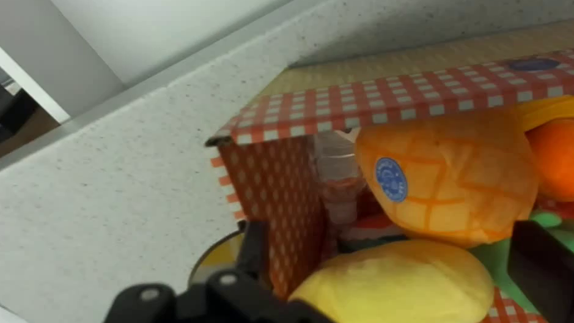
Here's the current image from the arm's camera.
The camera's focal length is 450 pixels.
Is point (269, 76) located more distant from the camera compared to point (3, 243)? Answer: Nope
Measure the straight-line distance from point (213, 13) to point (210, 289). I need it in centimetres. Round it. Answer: 34
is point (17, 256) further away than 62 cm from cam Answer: Nope
